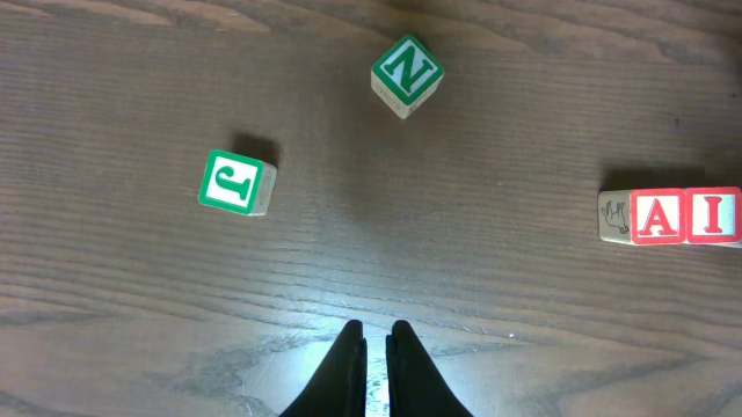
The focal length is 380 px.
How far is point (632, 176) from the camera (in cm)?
23.1
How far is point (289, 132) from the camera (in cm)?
23.1
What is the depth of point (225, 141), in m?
0.231
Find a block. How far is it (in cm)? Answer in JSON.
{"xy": [408, 71], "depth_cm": 20.0}
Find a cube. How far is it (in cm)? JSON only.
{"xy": [712, 203], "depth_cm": 20.0}
